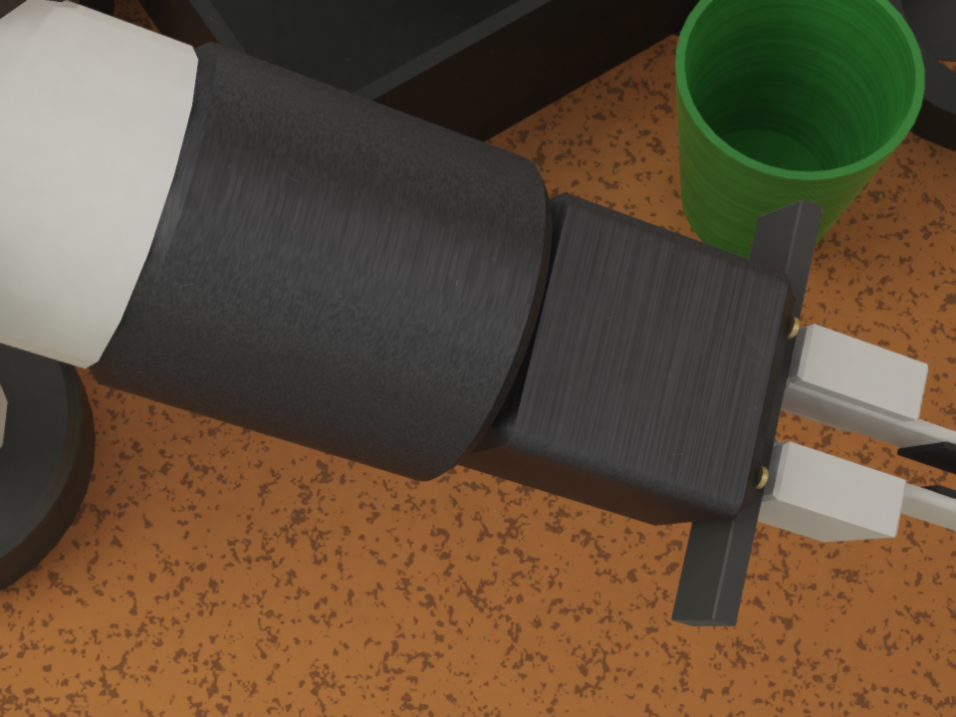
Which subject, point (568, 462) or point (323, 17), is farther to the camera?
point (323, 17)

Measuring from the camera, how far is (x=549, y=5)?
2.139 ft

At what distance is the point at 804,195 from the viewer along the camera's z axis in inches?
24.51

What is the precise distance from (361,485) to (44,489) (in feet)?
0.359

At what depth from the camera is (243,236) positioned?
35.0 centimetres

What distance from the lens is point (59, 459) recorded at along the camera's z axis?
2.055ft

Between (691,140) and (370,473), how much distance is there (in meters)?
0.160

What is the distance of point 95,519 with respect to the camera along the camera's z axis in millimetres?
655

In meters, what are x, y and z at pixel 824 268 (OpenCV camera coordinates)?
(0.127, -0.033, 0.697)

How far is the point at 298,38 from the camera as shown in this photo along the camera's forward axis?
726mm

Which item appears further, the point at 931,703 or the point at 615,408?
the point at 931,703

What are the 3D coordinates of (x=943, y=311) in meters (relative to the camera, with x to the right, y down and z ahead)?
(0.170, -0.017, 0.691)

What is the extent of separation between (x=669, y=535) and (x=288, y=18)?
0.248 meters

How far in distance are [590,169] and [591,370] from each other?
1.087 feet

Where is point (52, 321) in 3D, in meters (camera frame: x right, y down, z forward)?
(-0.080, -0.007, 0.356)

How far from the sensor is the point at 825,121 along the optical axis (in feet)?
2.273

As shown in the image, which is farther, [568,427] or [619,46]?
[619,46]

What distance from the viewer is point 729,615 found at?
0.405 meters

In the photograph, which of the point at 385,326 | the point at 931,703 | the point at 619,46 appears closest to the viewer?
the point at 385,326

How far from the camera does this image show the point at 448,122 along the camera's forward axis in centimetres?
68.2

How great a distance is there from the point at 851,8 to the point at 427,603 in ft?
0.817

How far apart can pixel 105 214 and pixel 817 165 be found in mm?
415

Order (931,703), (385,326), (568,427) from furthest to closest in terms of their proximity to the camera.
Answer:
(931,703) > (568,427) > (385,326)
